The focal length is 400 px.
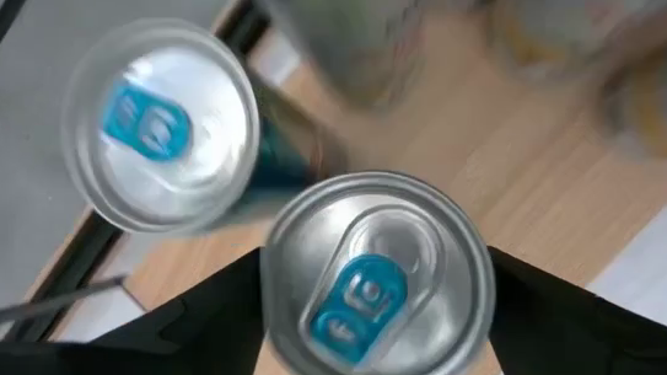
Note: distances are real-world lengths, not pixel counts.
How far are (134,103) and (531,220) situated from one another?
188 millimetres

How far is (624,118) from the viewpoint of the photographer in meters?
0.175

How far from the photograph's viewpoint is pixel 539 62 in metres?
0.172

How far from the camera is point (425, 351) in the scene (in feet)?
0.279

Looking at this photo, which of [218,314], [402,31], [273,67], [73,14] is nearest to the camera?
[218,314]

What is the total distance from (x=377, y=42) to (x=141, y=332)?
0.101m

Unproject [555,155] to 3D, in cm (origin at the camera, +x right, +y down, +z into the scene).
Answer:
(11.3, -1.6, 20.1)

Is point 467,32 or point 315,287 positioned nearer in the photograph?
point 315,287

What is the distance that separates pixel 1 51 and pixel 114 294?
1.455 meters

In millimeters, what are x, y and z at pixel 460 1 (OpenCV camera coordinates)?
(62, -92, 197)

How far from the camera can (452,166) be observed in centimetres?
21.0

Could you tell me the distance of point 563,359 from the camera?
6.9 cm

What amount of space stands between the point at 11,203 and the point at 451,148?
1.547 metres

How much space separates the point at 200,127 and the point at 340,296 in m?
0.051

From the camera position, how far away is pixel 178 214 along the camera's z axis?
96mm

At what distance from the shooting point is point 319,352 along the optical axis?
0.280 ft

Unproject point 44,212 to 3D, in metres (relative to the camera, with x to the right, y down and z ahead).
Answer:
(-0.926, 0.079, 1.258)

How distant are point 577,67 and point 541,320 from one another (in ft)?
0.469

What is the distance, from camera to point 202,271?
235 mm

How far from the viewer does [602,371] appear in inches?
2.37

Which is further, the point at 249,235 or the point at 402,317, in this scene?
the point at 249,235

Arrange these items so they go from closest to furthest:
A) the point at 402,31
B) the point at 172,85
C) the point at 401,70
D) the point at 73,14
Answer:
the point at 172,85 < the point at 402,31 < the point at 401,70 < the point at 73,14

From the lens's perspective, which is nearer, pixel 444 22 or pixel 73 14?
pixel 444 22
